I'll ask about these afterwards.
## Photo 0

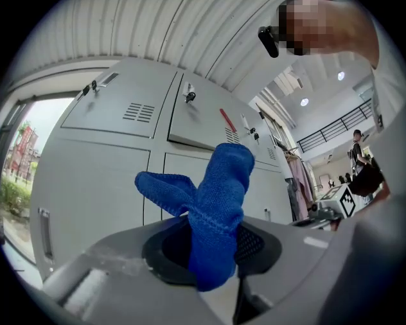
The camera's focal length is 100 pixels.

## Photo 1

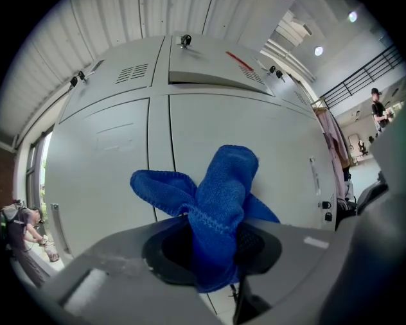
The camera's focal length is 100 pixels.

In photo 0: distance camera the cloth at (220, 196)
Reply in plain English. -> Seen from the camera, the cloth at (220, 196) lies at a depth of 76 mm.
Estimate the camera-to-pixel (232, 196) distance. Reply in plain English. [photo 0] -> The z-distance from the camera to pixel (232, 196) is 78 mm.
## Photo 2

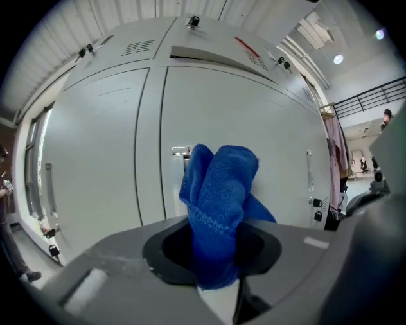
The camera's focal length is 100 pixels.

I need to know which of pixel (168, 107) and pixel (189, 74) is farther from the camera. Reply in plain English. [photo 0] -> Ranking pixel (168, 107) and pixel (189, 74) by depth, the farther comes out as pixel (189, 74).
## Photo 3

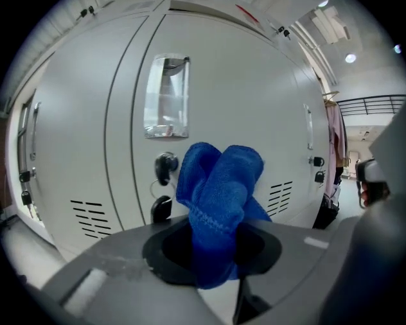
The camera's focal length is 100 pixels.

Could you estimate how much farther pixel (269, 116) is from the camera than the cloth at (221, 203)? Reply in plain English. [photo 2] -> Subtracting the depth of the cloth at (221, 203) from that of pixel (269, 116) gives 72 mm.
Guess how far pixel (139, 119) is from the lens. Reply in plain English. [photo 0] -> The distance between the lens and pixel (139, 119) is 198 mm.
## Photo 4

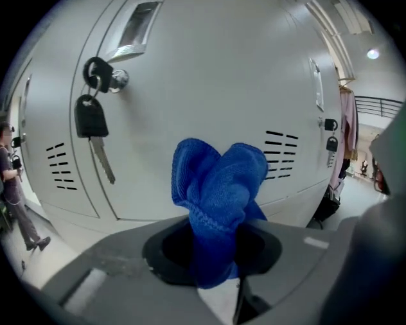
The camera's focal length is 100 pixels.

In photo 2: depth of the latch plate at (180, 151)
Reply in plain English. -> Looking through the camera, the latch plate at (180, 151) is about 113 mm away.
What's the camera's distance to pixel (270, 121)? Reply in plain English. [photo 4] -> Along the camera's viewing axis, pixel (270, 121) is 87 mm out.
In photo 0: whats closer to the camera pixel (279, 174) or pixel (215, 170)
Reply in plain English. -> Out of pixel (279, 174) and pixel (215, 170), closest to the camera is pixel (215, 170).
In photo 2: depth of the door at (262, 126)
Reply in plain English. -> The estimated depth of the door at (262, 126) from the camera is 141 mm.
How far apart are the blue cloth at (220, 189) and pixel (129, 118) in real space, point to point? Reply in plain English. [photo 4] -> The estimated distance from pixel (129, 118) to the blue cloth at (220, 189) is 98 mm.
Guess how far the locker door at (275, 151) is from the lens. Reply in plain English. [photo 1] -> Measured from the camera, the locker door at (275, 151) is 146 mm away.
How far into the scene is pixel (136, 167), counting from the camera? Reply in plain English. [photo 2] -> Pixel (136, 167) sits 102 mm from the camera.
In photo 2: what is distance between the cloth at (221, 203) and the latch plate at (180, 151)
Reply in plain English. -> The Euclidean distance from the cloth at (221, 203) to the latch plate at (180, 151) measures 73 mm.
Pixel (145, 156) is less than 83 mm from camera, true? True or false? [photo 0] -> False.
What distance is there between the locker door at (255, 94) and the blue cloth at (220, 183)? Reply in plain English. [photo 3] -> The segment joining the locker door at (255, 94) and the blue cloth at (220, 183) has a length of 127 mm.
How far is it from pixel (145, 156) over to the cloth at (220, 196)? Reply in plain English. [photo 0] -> Going straight from pixel (145, 156) to the cloth at (220, 196) covers 168 mm.
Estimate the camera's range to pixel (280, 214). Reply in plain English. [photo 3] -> Pixel (280, 214) appears at a camera distance of 143 mm.
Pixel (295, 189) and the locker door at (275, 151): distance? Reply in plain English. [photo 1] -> The distance from pixel (295, 189) to the locker door at (275, 151) is 84 mm.
